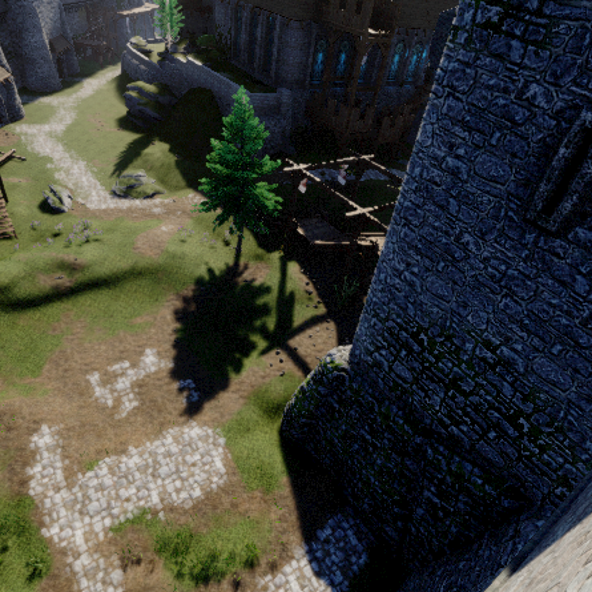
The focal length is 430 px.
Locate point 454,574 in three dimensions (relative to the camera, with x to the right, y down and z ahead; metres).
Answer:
(4.59, 8.06, 12.42)

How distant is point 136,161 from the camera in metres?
41.7

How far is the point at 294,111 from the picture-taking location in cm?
4191

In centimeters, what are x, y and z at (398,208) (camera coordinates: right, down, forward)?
(306, -263, 1266)

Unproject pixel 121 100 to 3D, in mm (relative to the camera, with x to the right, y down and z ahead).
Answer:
(-22906, -25753, 55782)

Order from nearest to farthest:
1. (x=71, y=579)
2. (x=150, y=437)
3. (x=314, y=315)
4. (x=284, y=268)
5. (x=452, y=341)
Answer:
(x=452, y=341) → (x=71, y=579) → (x=150, y=437) → (x=314, y=315) → (x=284, y=268)

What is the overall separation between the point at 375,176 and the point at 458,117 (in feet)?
106

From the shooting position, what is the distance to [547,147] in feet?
29.0

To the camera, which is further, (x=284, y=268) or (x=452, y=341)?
(x=284, y=268)

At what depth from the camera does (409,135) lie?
5335 centimetres

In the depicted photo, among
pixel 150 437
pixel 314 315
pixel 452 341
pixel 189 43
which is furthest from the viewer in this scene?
pixel 189 43

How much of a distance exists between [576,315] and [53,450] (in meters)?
19.4

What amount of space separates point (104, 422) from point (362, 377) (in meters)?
12.1

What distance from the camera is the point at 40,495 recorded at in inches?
646

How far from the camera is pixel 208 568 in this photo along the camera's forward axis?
15.1 metres

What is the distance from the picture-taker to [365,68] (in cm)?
4515

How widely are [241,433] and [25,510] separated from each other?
8616 mm

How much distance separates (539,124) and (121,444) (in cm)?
1897

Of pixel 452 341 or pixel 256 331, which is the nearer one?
pixel 452 341

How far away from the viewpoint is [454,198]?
1096 centimetres

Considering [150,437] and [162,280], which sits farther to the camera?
[162,280]

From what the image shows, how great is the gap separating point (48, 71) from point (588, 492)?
223 ft

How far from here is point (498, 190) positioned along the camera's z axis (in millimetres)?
9965
